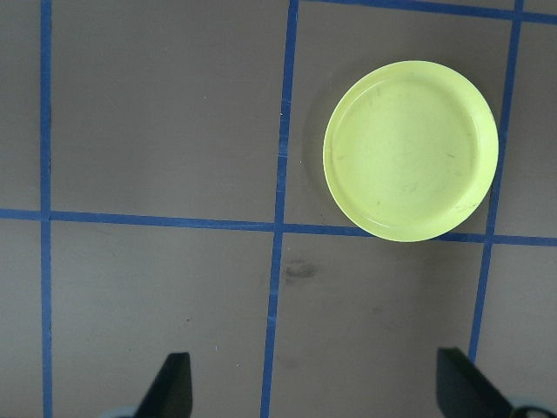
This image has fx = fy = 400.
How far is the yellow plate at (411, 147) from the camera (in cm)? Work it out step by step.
Physical span ~ 18.5 cm
Edges: (410, 61), (410, 240)
Span in pixels = 240 - 61 = 179 px
Distance from the camera = focal length * physical span / span in pixels = 400 * 18.5 / 179 = 41.3 cm
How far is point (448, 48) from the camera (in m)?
0.419
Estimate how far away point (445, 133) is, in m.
0.429
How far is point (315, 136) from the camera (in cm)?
42.4
